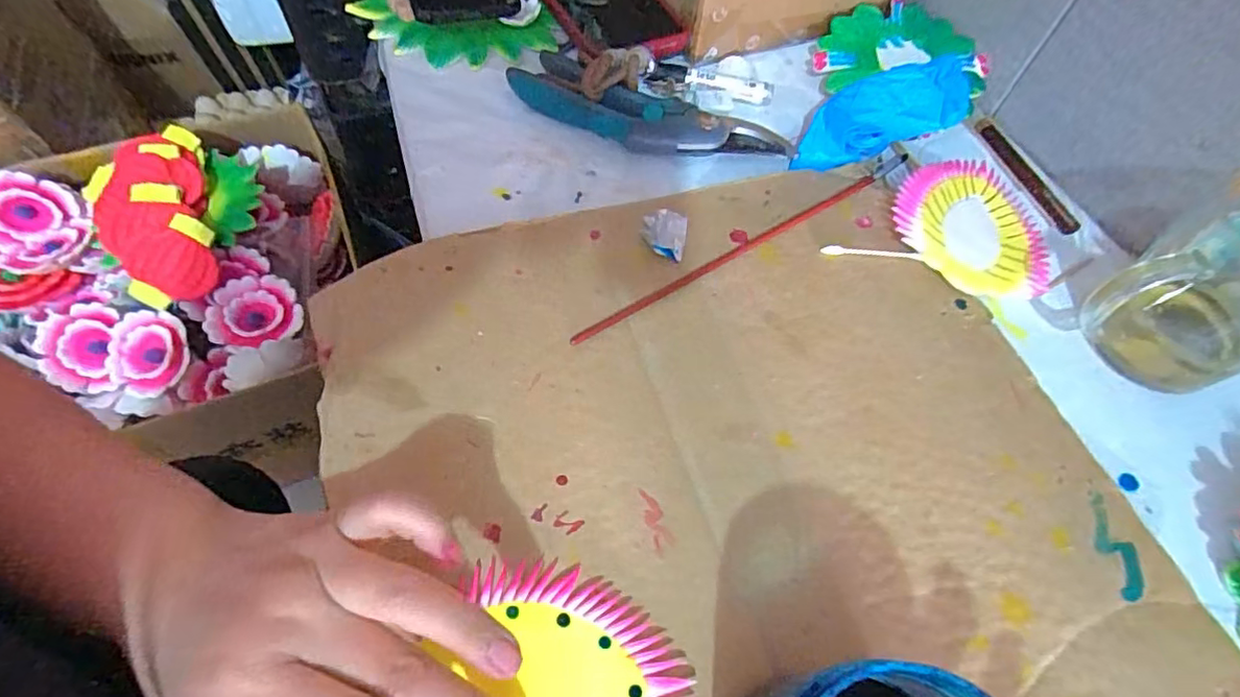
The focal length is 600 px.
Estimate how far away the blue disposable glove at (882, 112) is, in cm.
41.7
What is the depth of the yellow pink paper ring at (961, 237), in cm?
37.2
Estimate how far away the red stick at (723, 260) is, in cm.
35.9
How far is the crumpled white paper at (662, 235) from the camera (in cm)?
36.0
